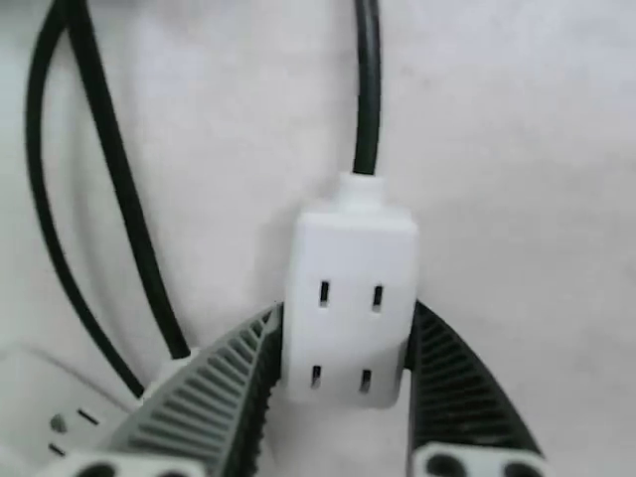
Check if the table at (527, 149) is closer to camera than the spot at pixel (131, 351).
yes
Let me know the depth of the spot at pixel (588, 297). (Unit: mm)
133 millimetres
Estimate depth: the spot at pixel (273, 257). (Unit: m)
0.144 metres
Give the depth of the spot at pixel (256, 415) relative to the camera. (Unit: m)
0.095 metres
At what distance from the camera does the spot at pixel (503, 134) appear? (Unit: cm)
12.1 centimetres
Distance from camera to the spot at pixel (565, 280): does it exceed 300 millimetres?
no
